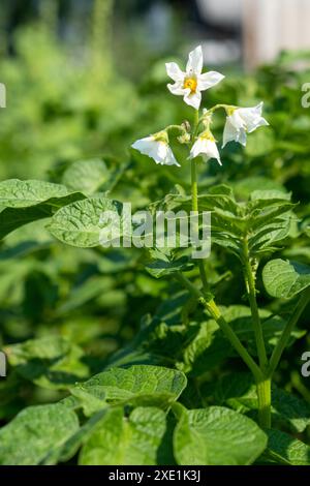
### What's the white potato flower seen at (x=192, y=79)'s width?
Roughly 3.1 centimeters.

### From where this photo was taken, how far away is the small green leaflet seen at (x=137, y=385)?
Roughly 60.3 centimeters.

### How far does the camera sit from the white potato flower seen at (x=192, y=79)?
Roughly 64.1 centimeters.

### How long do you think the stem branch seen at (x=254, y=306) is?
Roughly 6.7 centimeters.

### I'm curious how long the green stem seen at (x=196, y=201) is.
Roughly 9.0 centimeters.

